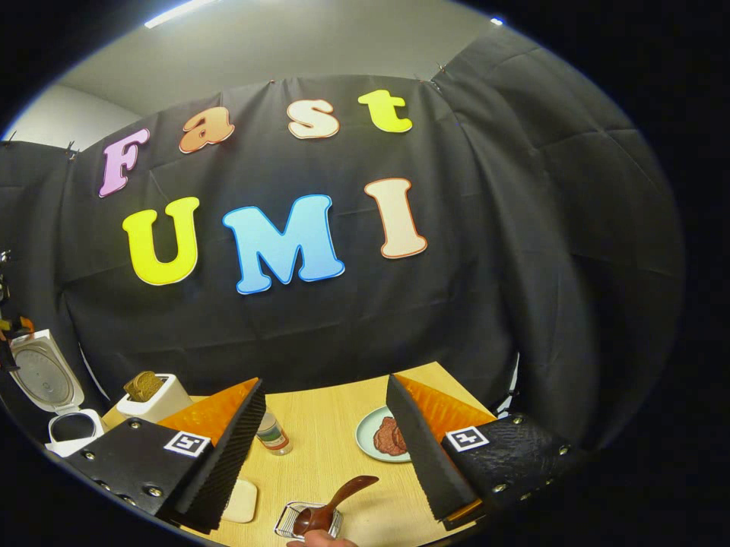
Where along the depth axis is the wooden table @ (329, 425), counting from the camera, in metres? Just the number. 0.472
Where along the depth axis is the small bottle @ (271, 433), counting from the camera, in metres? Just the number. 0.344
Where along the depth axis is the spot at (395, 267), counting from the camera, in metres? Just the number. 0.795
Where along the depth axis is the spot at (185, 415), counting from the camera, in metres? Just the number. 0.072
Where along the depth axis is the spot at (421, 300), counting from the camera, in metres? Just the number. 0.817
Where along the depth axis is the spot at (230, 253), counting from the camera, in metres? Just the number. 0.668
